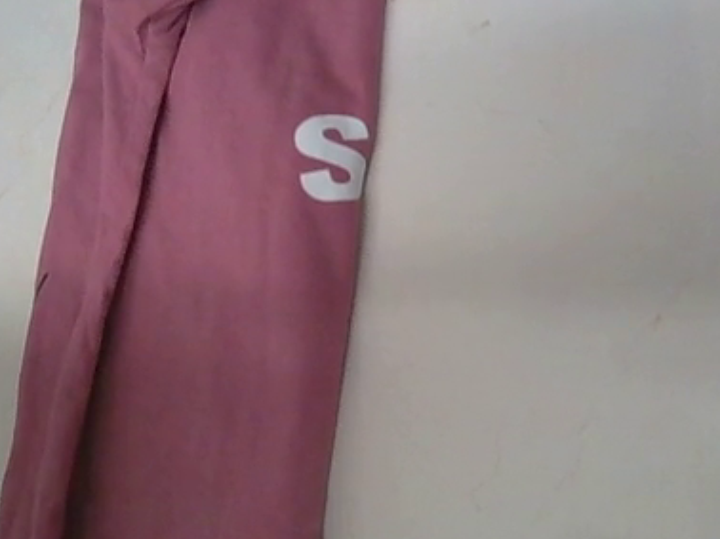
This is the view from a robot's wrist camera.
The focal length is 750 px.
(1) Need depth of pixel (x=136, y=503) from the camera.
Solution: 10.8 inches
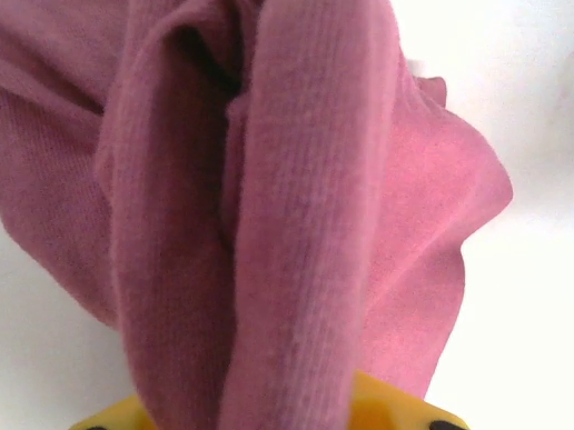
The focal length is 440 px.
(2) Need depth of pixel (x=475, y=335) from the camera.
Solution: 8.5 inches
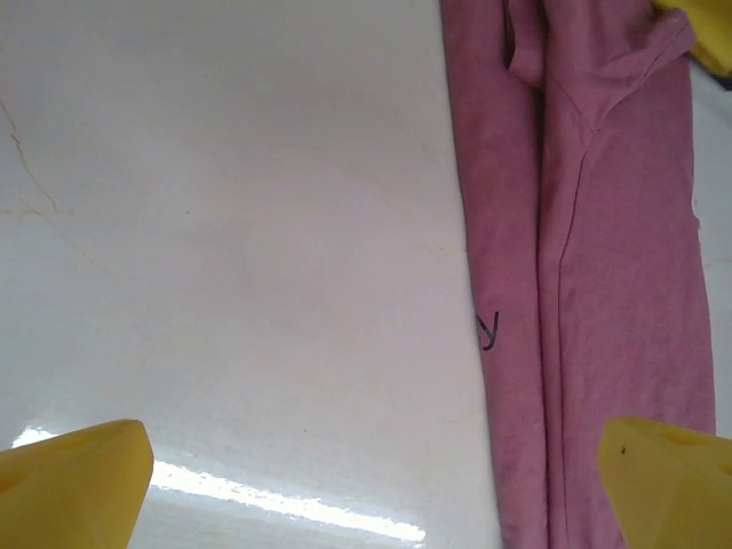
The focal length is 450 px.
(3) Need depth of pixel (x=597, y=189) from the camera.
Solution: 10.1 inches
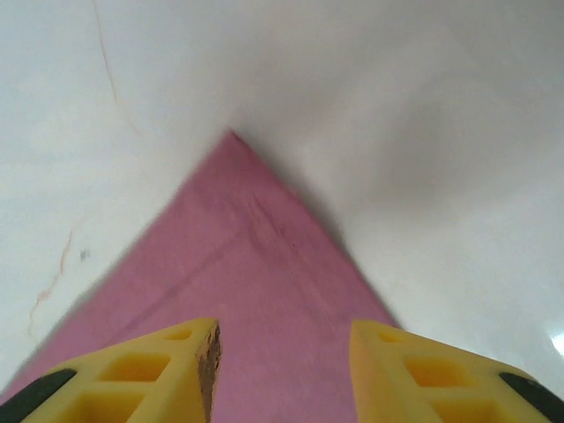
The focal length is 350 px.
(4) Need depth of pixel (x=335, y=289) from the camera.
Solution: 5.2 inches
